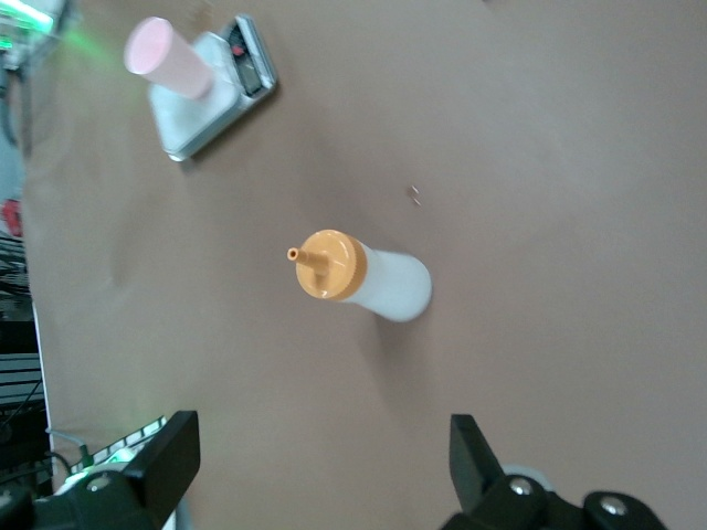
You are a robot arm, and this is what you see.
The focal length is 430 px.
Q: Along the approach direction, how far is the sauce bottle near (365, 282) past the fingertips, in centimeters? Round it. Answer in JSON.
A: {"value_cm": 17}
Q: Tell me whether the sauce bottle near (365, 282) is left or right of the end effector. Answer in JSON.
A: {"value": "right"}
